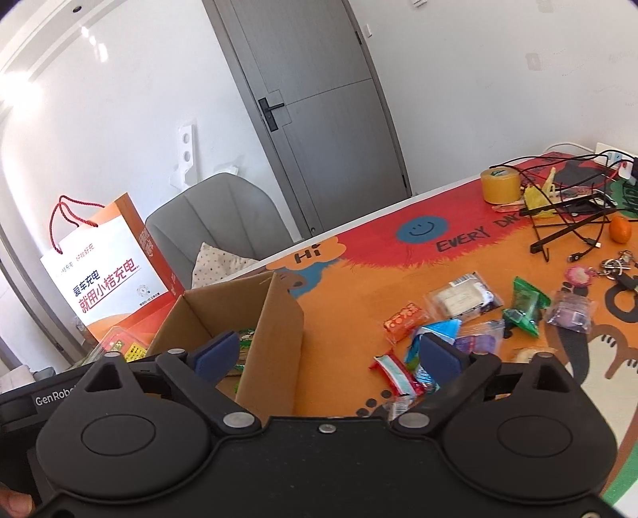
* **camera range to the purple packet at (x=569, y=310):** 229 millimeters.
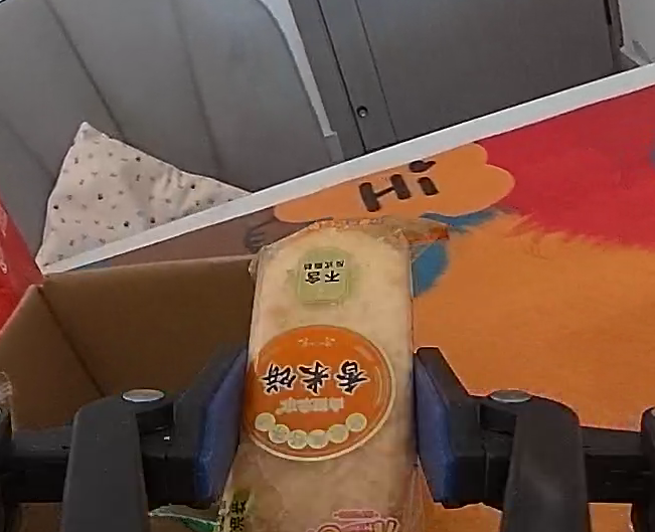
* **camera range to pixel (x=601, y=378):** 319 millimeters.
